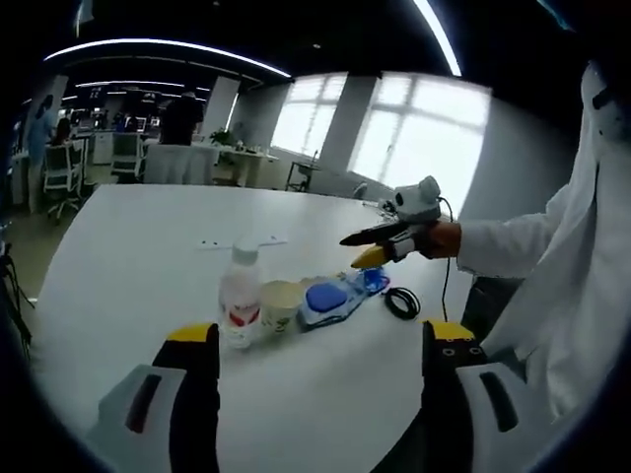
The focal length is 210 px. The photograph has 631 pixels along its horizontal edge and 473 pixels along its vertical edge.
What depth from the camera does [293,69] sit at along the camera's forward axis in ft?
12.10

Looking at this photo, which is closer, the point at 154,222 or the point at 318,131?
the point at 154,222

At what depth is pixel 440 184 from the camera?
2.13m

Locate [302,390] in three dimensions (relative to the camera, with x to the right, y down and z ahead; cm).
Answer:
(-2.8, 22.9, 23.9)

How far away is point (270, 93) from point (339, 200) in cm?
477.2

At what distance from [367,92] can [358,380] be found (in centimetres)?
347.6

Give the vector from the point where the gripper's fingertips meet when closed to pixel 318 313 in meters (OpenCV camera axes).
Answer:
(-0.002, 0.112, 0.275)

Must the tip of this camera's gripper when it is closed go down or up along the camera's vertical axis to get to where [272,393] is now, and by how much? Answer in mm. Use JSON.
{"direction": "down", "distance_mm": 172}

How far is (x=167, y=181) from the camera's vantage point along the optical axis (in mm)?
920

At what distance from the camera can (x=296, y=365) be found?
28.0 cm

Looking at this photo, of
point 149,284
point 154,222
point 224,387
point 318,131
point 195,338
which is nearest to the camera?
point 195,338

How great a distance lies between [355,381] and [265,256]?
390mm

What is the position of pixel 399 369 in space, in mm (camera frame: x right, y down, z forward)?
(150, 258, 314)

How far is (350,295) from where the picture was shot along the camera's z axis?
1.600ft

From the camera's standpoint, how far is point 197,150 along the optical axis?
40.12 inches

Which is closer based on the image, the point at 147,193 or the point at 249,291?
the point at 249,291

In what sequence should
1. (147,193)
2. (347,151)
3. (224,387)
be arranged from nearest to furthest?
1. (224,387)
2. (147,193)
3. (347,151)

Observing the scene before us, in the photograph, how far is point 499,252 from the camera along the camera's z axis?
0.25 metres

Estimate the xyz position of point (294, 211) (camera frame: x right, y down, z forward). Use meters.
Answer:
(-0.129, -0.107, 0.986)

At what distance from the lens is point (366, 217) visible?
1334 millimetres

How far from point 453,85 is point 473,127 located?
2.263ft

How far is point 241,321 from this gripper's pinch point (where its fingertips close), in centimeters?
17.4

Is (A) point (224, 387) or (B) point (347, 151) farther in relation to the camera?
(B) point (347, 151)

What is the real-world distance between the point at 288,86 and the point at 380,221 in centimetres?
448.7

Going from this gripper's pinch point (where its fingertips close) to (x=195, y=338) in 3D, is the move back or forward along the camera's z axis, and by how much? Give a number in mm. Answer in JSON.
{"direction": "back", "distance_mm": 44}

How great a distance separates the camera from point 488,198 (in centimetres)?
168.4

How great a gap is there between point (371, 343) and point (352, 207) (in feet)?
3.97
